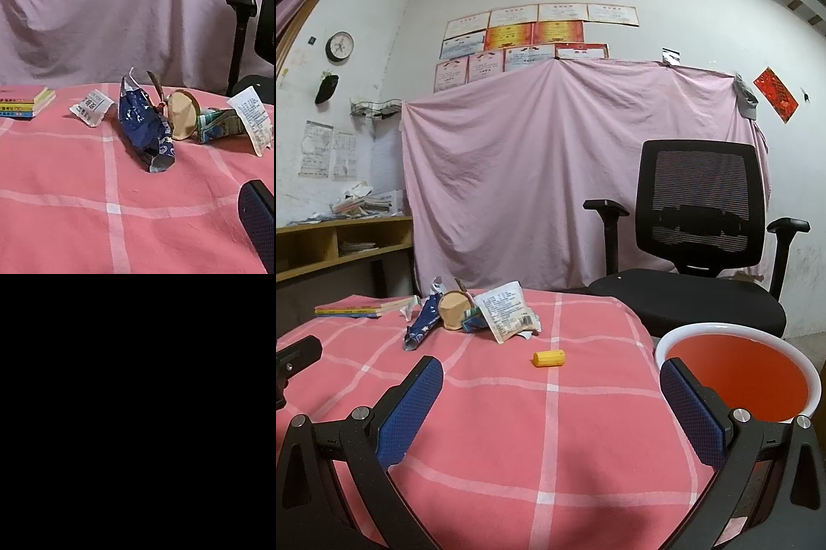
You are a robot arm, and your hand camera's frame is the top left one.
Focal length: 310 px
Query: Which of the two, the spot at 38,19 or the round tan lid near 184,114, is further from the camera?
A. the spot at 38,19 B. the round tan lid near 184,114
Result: A
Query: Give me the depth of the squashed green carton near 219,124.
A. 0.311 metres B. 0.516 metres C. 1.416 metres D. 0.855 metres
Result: A
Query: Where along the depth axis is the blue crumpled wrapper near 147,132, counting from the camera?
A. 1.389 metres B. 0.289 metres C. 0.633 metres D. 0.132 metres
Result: B
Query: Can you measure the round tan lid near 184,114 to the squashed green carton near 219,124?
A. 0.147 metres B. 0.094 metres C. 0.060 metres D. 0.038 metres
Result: D
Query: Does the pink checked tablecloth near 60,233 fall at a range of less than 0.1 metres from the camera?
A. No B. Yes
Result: A
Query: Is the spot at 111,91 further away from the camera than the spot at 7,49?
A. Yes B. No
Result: B
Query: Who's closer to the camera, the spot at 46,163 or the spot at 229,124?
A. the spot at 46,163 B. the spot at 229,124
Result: A
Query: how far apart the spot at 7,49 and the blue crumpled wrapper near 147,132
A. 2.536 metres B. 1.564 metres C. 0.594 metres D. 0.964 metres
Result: D
